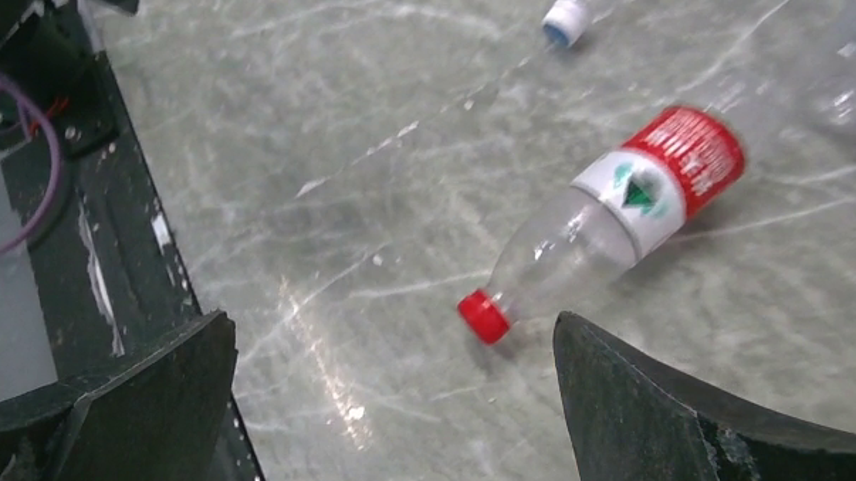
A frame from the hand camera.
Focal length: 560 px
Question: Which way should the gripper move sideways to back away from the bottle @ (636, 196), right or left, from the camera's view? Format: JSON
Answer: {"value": "left"}

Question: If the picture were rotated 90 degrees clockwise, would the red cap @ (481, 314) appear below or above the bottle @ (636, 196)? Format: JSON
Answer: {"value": "above"}

